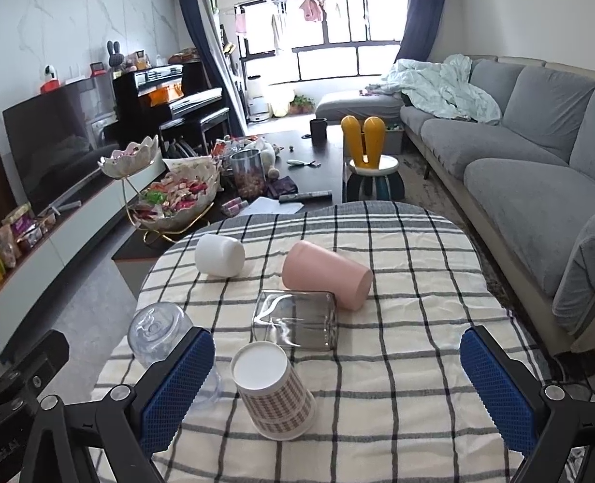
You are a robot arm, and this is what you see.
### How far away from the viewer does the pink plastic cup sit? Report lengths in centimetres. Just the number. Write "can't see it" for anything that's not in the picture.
36.9

